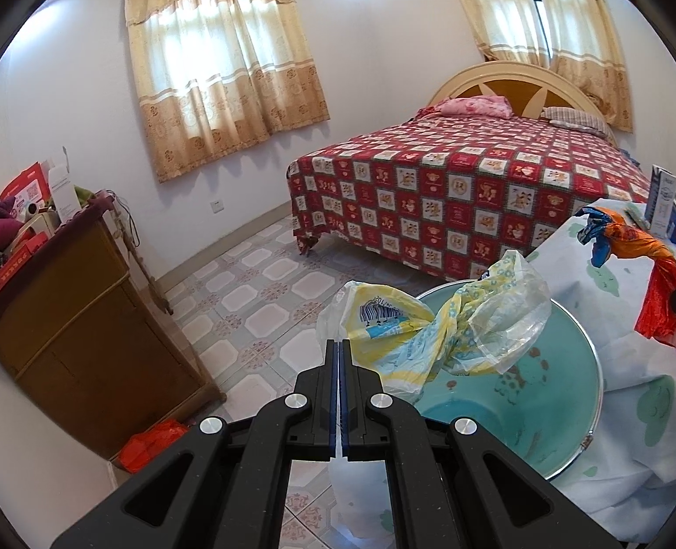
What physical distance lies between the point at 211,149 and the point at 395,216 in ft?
4.537

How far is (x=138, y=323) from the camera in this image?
0.606 meters

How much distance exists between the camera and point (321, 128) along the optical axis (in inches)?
88.08

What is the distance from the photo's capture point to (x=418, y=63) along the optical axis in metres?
2.115

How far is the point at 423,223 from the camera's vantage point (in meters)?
0.915

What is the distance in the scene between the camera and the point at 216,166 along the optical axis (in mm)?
1719

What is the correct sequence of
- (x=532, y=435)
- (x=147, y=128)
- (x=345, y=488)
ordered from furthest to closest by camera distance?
(x=147, y=128) > (x=345, y=488) > (x=532, y=435)

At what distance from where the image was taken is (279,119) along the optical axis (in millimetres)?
1820

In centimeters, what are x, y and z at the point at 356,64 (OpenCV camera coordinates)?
(19.7, -219.5, 219.5)

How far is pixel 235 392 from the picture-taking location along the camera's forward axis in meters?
0.917

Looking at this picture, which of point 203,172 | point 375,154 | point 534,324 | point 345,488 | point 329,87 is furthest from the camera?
point 329,87

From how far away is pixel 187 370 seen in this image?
756mm

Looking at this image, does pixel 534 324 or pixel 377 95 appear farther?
pixel 377 95

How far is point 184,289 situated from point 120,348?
1.173 m

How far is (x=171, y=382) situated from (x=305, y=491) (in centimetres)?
54.8

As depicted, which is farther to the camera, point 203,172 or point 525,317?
point 203,172

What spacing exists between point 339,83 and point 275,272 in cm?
199.5

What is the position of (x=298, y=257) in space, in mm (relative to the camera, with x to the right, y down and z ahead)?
(-241, -102, 1636)

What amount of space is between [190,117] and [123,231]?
2.963 feet

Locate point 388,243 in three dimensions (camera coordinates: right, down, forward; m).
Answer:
(0.210, -0.130, 1.108)

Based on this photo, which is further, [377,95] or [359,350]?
[377,95]

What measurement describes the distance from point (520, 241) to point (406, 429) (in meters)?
0.806

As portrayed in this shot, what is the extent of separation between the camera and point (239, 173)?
186.6 centimetres
